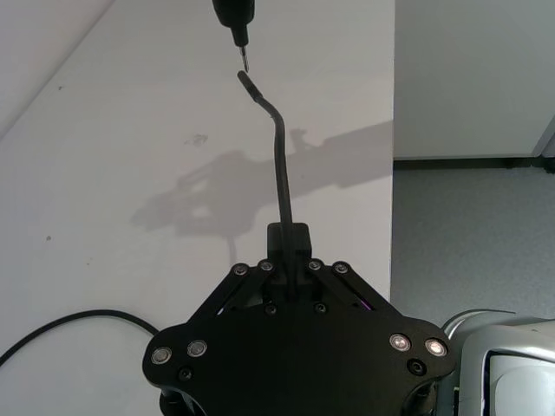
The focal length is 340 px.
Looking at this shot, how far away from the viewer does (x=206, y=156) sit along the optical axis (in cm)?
40.5

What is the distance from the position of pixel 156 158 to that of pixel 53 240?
0.14 metres

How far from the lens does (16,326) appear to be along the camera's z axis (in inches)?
12.13

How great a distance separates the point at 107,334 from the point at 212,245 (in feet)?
0.39

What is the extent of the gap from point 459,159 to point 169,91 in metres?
1.08

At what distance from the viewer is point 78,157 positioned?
434 millimetres

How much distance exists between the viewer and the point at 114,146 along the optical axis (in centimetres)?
43.6

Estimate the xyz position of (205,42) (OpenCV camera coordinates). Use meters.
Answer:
(-0.116, -0.274, 0.557)

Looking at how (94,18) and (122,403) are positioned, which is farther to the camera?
(94,18)

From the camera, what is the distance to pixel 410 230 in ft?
3.49

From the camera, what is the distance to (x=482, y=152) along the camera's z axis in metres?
1.11

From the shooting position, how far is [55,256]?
0.35 meters

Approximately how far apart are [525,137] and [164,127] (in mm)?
1103

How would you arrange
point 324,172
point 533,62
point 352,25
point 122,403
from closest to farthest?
point 122,403 < point 324,172 < point 352,25 < point 533,62

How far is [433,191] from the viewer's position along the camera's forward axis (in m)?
1.14

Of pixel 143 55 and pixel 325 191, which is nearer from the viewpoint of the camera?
pixel 325 191

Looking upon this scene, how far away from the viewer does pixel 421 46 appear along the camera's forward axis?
2.865ft

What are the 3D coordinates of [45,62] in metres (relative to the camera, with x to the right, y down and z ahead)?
(-0.393, -0.250, 0.575)

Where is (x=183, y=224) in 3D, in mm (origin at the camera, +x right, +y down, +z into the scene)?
(-96, 16, 353)

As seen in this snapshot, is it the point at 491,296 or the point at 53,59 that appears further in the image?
the point at 491,296

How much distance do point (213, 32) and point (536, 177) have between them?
3.734 feet

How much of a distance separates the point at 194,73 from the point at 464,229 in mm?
920

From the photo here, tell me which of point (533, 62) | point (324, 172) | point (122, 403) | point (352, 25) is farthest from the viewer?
point (533, 62)
